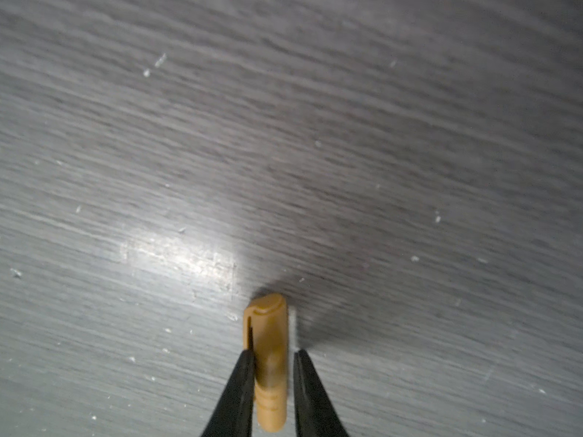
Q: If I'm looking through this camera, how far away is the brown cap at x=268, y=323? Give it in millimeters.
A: 86
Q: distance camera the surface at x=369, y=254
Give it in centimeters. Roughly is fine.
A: 9
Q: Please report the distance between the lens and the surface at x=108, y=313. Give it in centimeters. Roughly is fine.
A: 10
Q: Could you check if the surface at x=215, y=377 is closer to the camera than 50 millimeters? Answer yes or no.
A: no
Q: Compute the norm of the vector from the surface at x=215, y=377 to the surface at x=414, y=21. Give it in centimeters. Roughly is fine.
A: 14
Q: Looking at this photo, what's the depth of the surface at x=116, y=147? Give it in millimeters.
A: 78
